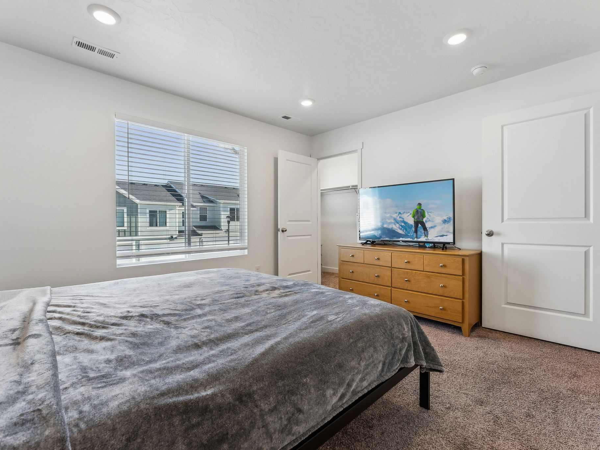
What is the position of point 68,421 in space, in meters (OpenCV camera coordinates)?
(-0.49, 0.41, 0.60)

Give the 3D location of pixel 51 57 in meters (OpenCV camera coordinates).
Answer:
(-2.17, -1.47, 2.49)

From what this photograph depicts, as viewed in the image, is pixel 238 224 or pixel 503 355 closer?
pixel 503 355

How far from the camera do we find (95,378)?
767 millimetres

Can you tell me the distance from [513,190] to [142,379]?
10.4ft

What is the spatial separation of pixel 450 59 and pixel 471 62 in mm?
230

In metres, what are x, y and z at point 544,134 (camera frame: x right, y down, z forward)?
(2.17, -0.80, 2.49)

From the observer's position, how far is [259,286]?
6.05ft

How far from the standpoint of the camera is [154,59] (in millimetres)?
2505

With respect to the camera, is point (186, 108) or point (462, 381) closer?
point (462, 381)

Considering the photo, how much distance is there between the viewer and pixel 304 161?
445 cm

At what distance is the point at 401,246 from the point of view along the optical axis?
11.1 feet

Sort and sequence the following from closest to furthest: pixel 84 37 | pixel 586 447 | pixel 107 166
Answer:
pixel 586 447 < pixel 84 37 < pixel 107 166

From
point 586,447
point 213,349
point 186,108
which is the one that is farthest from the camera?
point 186,108

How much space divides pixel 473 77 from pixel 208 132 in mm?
2997

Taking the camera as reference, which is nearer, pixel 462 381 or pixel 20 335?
pixel 20 335

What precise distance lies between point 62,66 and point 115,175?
3.30 feet

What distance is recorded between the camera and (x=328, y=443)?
1.35 meters

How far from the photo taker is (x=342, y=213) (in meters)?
5.92

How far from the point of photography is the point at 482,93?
3.00 meters

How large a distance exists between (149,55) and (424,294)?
11.2ft

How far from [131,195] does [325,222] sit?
13.2 ft

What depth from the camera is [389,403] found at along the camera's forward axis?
167cm
